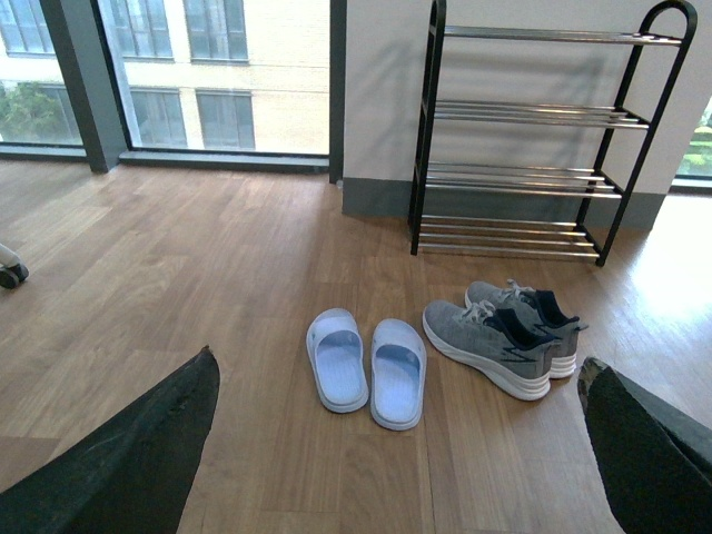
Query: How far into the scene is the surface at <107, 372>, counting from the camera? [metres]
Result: 0.785
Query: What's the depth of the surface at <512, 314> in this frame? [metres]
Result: 0.787
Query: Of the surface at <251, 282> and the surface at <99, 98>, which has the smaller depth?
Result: surface at <251, 282>
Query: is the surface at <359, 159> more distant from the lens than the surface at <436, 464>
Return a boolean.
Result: True
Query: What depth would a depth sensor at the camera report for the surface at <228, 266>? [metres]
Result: 1.105
